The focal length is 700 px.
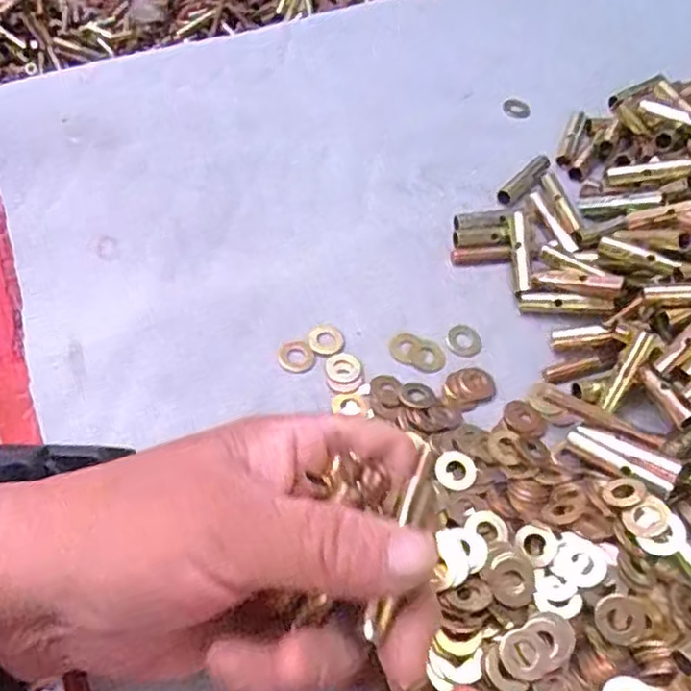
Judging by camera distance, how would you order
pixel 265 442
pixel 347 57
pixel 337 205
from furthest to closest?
1. pixel 347 57
2. pixel 337 205
3. pixel 265 442

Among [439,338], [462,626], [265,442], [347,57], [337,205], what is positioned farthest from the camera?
[347,57]

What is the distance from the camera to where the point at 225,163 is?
376 millimetres

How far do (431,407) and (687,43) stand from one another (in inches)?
14.14

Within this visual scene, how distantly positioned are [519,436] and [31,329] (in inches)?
8.78

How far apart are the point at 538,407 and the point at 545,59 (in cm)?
27.8

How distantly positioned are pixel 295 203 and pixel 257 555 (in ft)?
0.76

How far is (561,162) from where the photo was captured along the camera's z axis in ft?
1.35

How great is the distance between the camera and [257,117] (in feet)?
1.34

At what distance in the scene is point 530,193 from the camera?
1.272ft

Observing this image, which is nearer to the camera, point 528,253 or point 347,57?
point 528,253

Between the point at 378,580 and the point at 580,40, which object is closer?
the point at 378,580

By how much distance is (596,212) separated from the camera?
383mm

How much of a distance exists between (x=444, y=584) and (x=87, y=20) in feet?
2.46

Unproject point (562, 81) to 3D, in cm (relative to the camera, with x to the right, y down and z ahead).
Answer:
(14.3, -17.5, 46.2)

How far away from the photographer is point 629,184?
1.218 ft

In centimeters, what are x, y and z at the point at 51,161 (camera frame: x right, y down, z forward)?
(-15.8, -9.9, 36.9)

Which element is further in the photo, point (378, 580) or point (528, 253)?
point (528, 253)

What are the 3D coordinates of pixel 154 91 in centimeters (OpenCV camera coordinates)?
(-11.1, -14.7, 39.9)

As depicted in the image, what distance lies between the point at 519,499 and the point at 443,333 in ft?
0.29

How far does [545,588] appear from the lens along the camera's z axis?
0.26m

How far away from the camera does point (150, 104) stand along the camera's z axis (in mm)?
392

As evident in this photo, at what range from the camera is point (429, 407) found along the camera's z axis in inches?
12.14
